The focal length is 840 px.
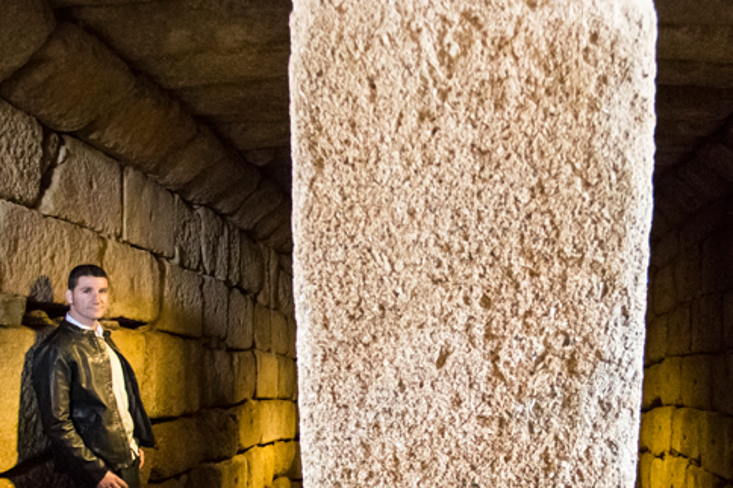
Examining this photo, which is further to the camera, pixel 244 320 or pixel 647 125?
pixel 244 320

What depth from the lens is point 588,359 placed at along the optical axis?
121 centimetres

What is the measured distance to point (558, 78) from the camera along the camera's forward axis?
1.24m

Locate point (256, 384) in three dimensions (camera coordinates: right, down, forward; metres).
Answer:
(-0.85, 1.17, 7.06)

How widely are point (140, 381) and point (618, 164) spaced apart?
3.77 meters

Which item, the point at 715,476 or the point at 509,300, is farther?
the point at 715,476

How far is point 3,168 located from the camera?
3518 mm

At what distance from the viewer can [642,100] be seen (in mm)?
1241

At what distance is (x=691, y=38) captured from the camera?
342 centimetres

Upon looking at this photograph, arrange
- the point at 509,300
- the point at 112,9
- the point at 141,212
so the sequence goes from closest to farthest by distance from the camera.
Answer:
the point at 509,300
the point at 112,9
the point at 141,212

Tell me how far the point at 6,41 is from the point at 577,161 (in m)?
2.51

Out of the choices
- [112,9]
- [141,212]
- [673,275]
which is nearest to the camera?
[112,9]

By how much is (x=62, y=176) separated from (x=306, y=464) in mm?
2928

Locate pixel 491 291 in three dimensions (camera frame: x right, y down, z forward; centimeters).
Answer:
(19, 7, 123)

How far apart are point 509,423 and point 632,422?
0.20 meters

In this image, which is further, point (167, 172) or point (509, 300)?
point (167, 172)

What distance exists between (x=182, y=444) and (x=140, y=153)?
1768 mm

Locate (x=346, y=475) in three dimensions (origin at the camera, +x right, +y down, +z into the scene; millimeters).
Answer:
(-26, 355, 1283)

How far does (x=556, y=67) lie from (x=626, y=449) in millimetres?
585

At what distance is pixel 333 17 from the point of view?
129 centimetres

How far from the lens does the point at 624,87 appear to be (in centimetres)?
123

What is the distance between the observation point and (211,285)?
19.5 feet

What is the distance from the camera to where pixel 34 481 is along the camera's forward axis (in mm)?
3640
